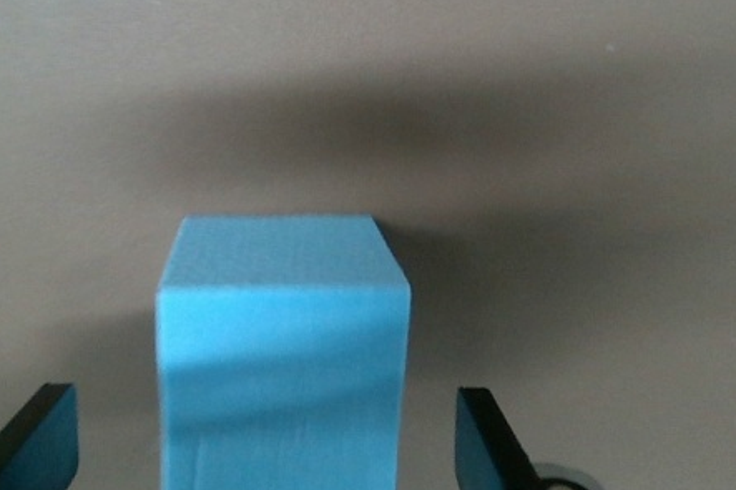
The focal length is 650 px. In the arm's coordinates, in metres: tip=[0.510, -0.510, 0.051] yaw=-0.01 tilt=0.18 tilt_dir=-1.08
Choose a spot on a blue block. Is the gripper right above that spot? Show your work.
Blue block: at (284, 392)
Where the gripper would land: (268, 400)
Offset right in the picture ~ 0.003 m
Offset up in the picture ~ 0.014 m
Picture right, in the arm's axes = (cos(yaw), sin(yaw)) = (cos(-0.01), sin(-0.01)) = (1.000, -0.010)
Picture up, in the arm's axes = (-sin(yaw), cos(yaw)) = (0.010, 1.000)
Move = offset right * picture right + offset up * picture up = 0.003 * (1.000, -0.010) + 0.014 * (0.010, 1.000) = (0.003, 0.014) m
Goal = tip + move = (0.510, -0.510) + (0.003, 0.014) = (0.513, -0.496) m
Length of the move = sqrt(0.003**2 + 0.014**2) = 0.014 m
Lined up (within 0.02 m)? 0.014 < 0.02, so yes
